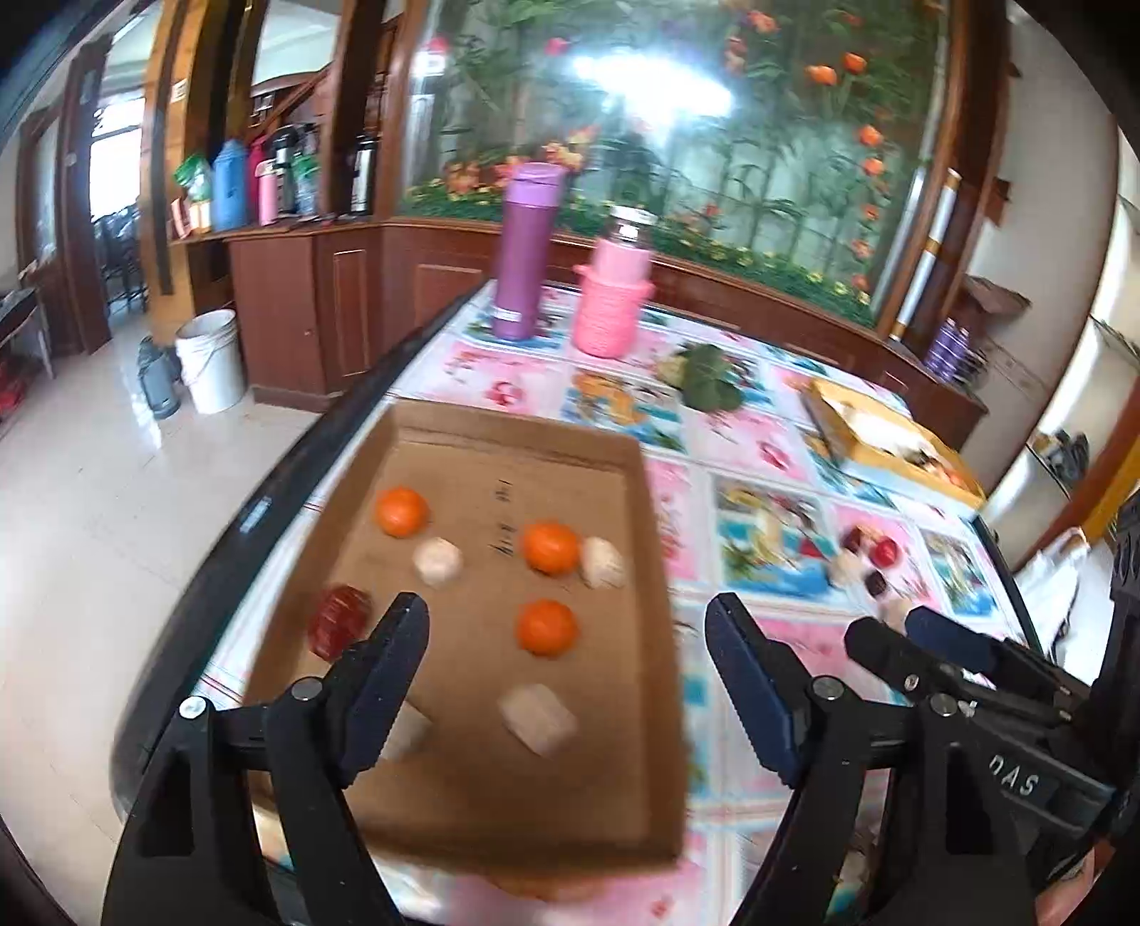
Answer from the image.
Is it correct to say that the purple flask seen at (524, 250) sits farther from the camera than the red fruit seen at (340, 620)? Yes.
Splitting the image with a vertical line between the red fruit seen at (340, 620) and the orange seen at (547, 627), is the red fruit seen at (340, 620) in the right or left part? Left.
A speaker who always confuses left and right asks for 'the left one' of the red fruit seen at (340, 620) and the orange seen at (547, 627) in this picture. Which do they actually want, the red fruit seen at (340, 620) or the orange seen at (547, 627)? The orange.
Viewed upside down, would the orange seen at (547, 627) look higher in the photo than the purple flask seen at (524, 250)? Yes.
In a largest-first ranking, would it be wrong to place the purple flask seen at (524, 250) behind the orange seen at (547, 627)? Yes.
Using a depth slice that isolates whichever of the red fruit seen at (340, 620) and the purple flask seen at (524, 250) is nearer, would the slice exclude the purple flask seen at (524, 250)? Yes.
